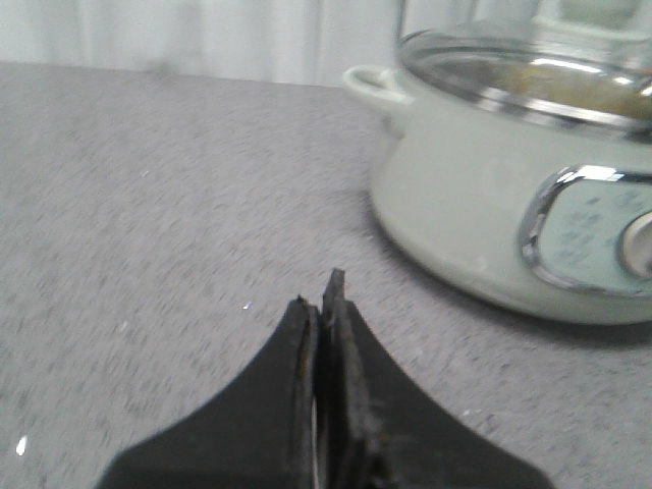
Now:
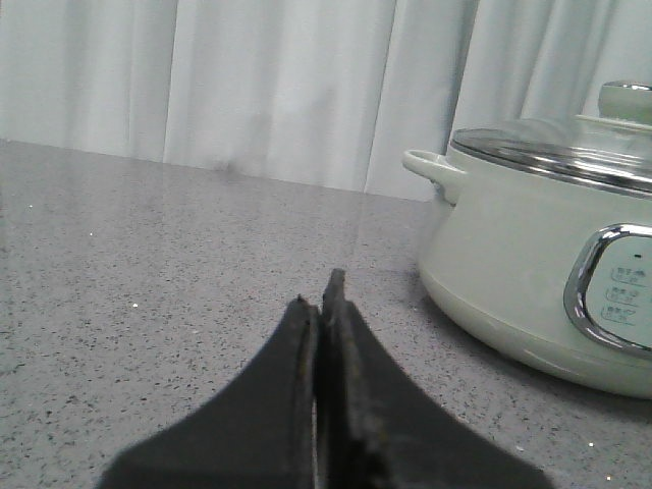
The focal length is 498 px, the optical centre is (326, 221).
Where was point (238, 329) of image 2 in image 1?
[181, 286]
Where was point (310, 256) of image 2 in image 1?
[258, 181]
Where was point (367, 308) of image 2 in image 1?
[319, 242]
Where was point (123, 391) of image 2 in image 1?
[60, 386]
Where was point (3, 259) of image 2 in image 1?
out of view
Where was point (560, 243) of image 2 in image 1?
[515, 185]
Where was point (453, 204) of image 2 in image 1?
[401, 136]
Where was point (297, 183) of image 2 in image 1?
[242, 81]
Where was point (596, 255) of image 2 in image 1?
[550, 200]
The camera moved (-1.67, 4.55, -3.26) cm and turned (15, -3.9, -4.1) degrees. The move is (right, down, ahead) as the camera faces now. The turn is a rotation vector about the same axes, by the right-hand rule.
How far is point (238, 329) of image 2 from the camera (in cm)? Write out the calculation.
Same point in image 1: (181, 286)
Lens distortion: small
Corrected for the turn = (181, 286) rotated by (-15, 3.9, 4.1) degrees = (199, 414)
Shift in y = 414 - 329 = 85 px
Pixels from centre = 414 - 221 = 193 px
Depth = (focal length * move down - pixels from centre * move ahead) / shift = (498 * 4.55 - 193 * (-3.26)) / 85 = (2265.9 - (-629.18)) / 85 = 2895.08 / 85 = 34.1 cm
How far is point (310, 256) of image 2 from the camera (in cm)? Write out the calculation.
Same point in image 1: (258, 181)
Lens distortion: small
Corrected for the turn = (258, 181) rotated by (-15, 3.9, 4.1) degrees = (290, 309)
Shift in y = 309 - 256 = 53 px
Pixels from centre = 309 - 221 = 88 px
Depth = (focal length * move down - pixels from centre * move ahead) / shift = (498 * 4.55 - 88 * (-3.26)) / 53 = (2265.9 - (-286.88)) / 53 = 2552.78 / 53 = 48.2 cm
